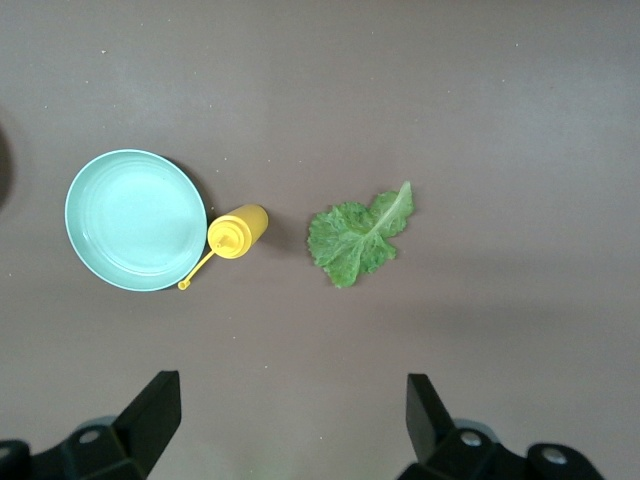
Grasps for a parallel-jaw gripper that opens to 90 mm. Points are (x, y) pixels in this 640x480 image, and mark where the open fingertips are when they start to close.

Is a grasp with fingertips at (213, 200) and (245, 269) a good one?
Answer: Yes

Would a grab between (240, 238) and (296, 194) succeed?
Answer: No

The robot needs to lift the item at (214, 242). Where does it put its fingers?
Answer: [[215, 209], [253, 257]]

